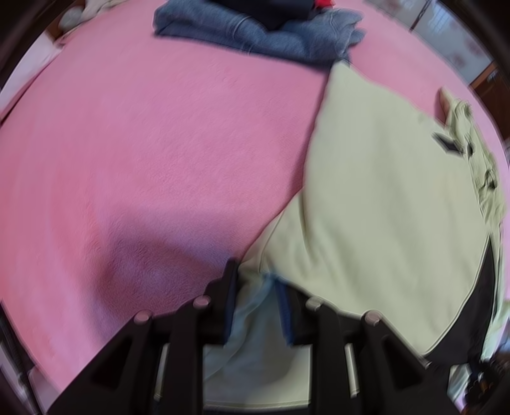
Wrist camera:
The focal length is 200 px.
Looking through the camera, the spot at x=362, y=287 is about 10.6cm away.
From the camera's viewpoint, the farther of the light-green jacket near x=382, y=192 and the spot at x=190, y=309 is the light-green jacket near x=382, y=192.
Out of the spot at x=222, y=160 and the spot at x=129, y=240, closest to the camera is the spot at x=129, y=240.
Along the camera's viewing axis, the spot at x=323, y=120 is 14.0cm out.
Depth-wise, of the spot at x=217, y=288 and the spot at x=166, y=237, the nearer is the spot at x=217, y=288.
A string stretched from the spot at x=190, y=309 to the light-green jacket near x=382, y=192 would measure 14.8cm.
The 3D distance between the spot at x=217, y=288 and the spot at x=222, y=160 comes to 9.0cm.
